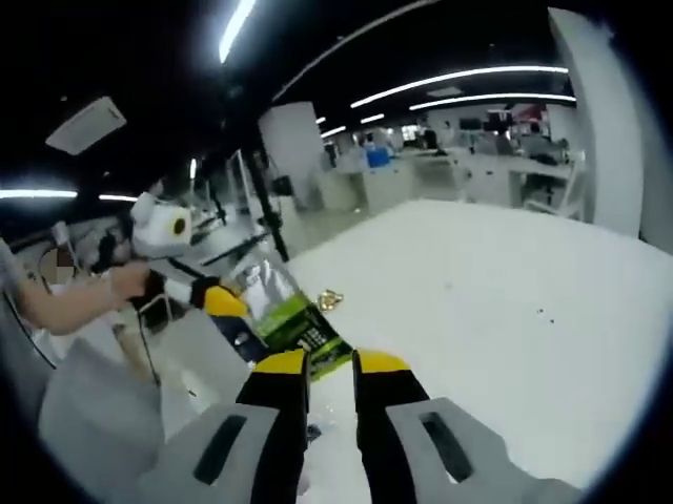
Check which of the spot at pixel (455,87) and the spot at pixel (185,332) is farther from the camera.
the spot at pixel (455,87)
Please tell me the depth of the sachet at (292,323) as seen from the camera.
0.23 m
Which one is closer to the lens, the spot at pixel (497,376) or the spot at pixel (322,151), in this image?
the spot at pixel (497,376)
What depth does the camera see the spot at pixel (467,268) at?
0.44 m
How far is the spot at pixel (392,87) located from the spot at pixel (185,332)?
5.16 m
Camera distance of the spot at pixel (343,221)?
3.39 m
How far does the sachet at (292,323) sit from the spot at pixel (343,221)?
3.22 m
